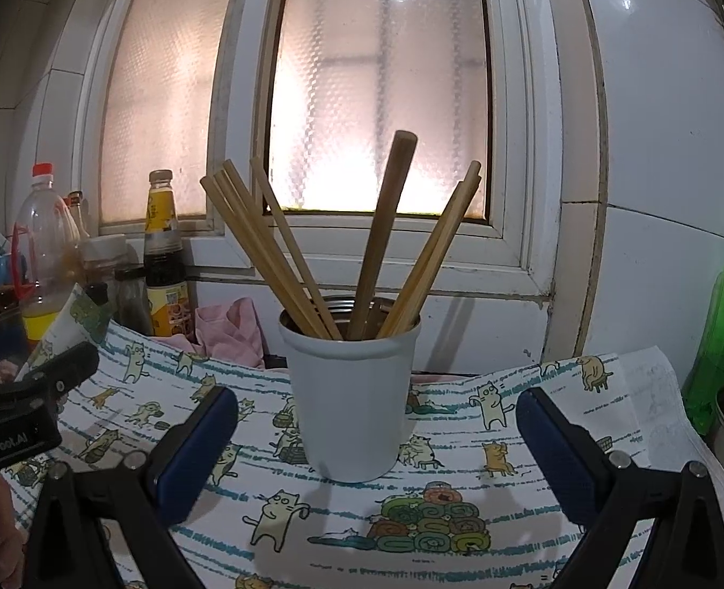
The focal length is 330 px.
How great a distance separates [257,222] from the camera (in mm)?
210

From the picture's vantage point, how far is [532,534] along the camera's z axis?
145 millimetres

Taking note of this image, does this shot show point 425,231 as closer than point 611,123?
No

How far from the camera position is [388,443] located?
0.205m

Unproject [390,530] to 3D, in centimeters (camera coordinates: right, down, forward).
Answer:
(1.6, 14.6, 16.5)

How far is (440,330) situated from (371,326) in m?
0.144

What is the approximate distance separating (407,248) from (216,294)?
0.852ft

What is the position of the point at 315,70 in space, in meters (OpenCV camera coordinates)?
(-0.073, -0.328, 0.400)

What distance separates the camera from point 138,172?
44.4 cm

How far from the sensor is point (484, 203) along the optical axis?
1.344 ft

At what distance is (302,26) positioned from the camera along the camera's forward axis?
14.95 inches

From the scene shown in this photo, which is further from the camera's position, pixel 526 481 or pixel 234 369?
pixel 234 369

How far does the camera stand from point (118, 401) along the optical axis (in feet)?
0.875

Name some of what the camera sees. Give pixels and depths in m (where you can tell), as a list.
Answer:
- cat-print cloth [433,522]: 0.170 m
- white cup [350,397]: 0.181 m
- thicker wooden handle [380,231]

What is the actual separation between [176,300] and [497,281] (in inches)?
15.51

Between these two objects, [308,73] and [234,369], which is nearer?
[234,369]

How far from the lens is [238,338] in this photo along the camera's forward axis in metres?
0.369

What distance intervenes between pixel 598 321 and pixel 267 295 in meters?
0.365
